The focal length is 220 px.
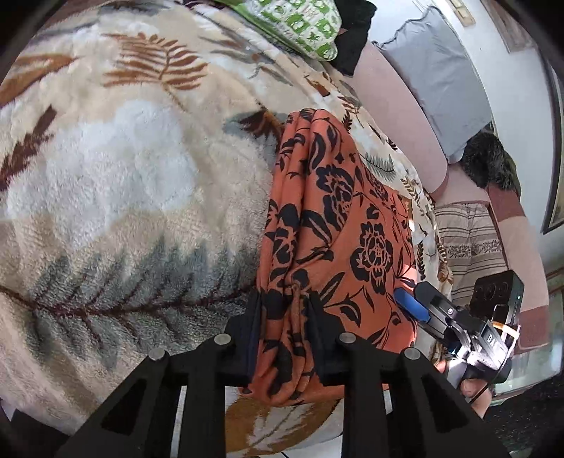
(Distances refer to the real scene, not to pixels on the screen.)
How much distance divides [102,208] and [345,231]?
0.161 meters

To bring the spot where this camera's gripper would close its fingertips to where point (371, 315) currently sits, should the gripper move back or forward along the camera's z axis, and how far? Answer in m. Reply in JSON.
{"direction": "forward", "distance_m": 0.027}

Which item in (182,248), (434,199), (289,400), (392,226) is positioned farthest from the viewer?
(434,199)

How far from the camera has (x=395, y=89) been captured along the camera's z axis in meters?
0.481

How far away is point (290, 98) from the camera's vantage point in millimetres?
274

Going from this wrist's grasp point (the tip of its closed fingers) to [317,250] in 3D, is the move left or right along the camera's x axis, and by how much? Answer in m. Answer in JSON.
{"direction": "right", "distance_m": 0.024}

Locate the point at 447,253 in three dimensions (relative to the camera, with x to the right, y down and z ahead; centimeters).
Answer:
(69.0, 4.6, 70.0)

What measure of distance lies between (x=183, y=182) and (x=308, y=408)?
0.204 meters

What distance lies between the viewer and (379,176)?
0.434 m

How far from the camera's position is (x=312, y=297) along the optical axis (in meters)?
0.113

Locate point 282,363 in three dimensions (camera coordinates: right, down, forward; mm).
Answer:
(1, 61, 97)

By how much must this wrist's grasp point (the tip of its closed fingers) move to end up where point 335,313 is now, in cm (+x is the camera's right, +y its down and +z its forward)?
(3.7, 1.2, 0.5)

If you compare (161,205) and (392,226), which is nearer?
(161,205)

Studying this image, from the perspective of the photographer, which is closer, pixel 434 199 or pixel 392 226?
pixel 392 226

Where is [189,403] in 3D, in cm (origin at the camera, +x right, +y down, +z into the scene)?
(-2.7, 4.7, 4.6)

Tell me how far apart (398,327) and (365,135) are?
1.510 feet

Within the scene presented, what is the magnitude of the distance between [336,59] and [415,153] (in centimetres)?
44.0

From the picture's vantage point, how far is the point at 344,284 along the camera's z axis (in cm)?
14.8

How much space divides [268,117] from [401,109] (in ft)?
1.952

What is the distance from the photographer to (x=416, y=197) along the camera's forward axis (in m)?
0.648

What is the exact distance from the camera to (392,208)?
0.282 meters

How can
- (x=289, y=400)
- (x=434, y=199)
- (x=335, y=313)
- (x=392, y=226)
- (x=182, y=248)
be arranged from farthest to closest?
1. (x=434, y=199)
2. (x=392, y=226)
3. (x=335, y=313)
4. (x=182, y=248)
5. (x=289, y=400)

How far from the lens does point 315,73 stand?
408 millimetres

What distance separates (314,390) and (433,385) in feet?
0.227

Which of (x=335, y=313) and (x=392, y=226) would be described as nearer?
(x=335, y=313)

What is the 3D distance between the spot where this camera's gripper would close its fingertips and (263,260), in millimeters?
26

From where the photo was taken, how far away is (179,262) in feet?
0.365
